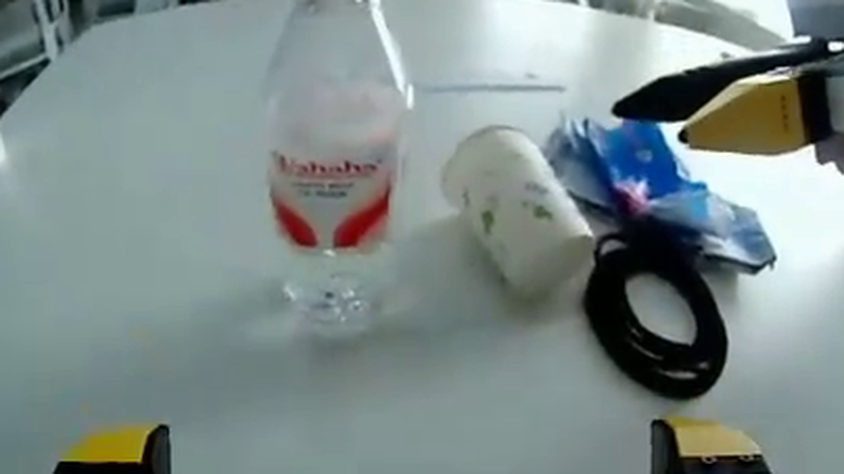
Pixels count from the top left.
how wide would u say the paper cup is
57 millimeters.

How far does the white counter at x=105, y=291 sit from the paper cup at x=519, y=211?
243 millimeters.

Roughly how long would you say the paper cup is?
99 millimeters.

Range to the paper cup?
222 millimeters.

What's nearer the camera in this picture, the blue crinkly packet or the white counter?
The white counter.

